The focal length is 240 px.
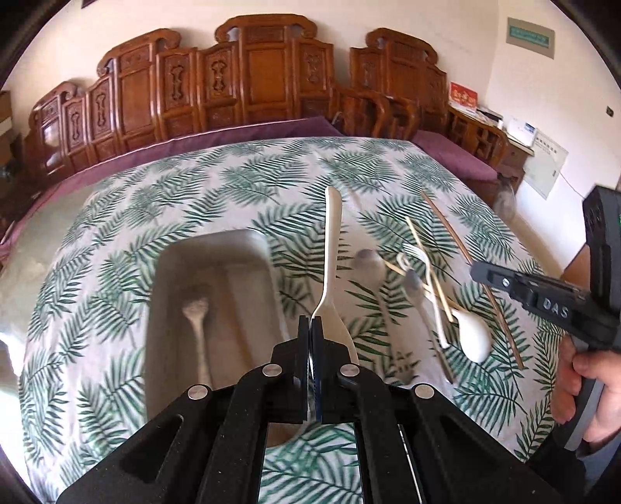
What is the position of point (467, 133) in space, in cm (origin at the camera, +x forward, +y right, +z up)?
(104.0, 93.8, 77.8)

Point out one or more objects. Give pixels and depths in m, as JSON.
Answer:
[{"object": "metal tray", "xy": [210, 237], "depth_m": 0.240}, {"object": "leaf-print tablecloth", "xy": [233, 186], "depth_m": 0.403}, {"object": "white fork", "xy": [427, 279], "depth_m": 0.279}, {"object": "metal spoon", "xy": [196, 310], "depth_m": 0.219}, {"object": "white plastic spoon", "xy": [332, 252], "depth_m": 0.155}]

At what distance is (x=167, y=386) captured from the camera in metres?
0.161

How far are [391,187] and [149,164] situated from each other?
0.602 metres

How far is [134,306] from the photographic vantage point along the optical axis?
230mm

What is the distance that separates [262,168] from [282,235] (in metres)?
0.214

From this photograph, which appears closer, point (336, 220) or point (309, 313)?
point (336, 220)

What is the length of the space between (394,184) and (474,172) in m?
0.771

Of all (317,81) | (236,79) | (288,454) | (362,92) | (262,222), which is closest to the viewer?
(288,454)

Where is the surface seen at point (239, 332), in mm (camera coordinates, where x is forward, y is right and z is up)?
(224, -70, -68)

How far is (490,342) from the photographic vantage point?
0.677ft

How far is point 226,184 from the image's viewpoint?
40.8 centimetres

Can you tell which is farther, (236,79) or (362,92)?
(236,79)

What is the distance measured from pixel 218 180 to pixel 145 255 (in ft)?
0.689

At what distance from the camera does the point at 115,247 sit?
292 millimetres

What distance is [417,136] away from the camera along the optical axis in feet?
3.313

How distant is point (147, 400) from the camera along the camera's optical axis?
0.124m

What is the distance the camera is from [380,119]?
66.7 centimetres
